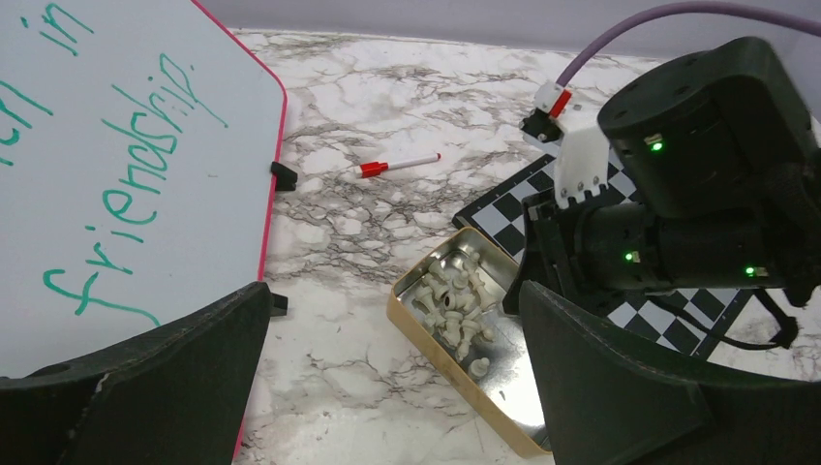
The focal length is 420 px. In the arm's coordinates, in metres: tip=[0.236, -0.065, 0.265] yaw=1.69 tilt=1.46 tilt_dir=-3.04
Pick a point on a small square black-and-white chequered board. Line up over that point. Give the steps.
Small square black-and-white chequered board: at (494, 215)
Where the gripper would land: (360, 423)
Error right in the image ≈ 0.137 m
Error up in the image ≈ 0.218 m
Image right, in the arm's axes = (cos(yaw), sin(yaw)) = (cos(1.69), sin(1.69)) = (-0.119, 0.993)
Image up, in the arm's axes = (-sin(yaw), cos(yaw)) = (-0.993, -0.119)
Move = error right * image right + error up * image up = 0.137 * (-0.119, 0.993) + 0.218 * (-0.993, -0.119) = (-0.233, 0.110) m
Target = tip + move = (0.236, -0.065) + (-0.233, 0.110) = (0.003, 0.045) m
Length of the move = sqrt((-0.233)^2 + 0.110^2) = 0.258 m
Lined up before moving (within 0.02 m)? 0.258 >= 0.02, so no
